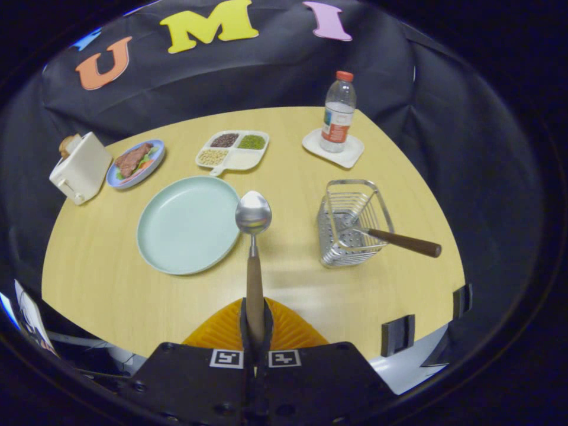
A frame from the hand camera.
Question: Distance of the point at (x=254, y=299) from the lens? In centimetres, please. Reply in plain English.
Answer: Around 11.6 centimeters.

Question: Estimate, in the real 3D scene, the distance from the point at (x=222, y=141) to the point at (x=160, y=138). In centimetres, please. Reply in plain English.
Answer: 27.9 centimeters

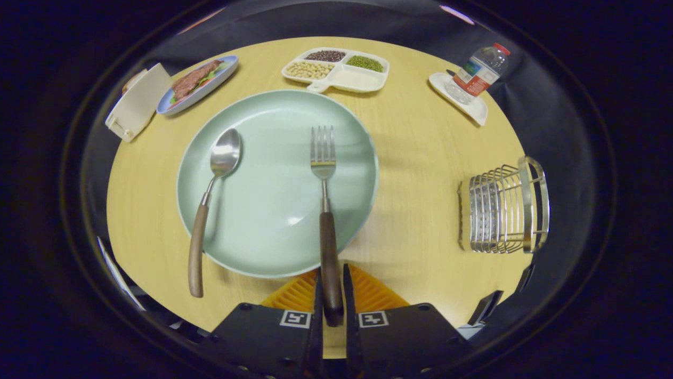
Question: Distance of the point at (x=275, y=100) from the lens? In centimetres, please. Reply in plain English.
Answer: Around 16.7 centimeters.

Question: Estimate, in the real 3D scene, the distance from the point at (x=328, y=106) to the point at (x=270, y=309). In centimetres, please. Reply in plain English.
Answer: 20.3 centimeters

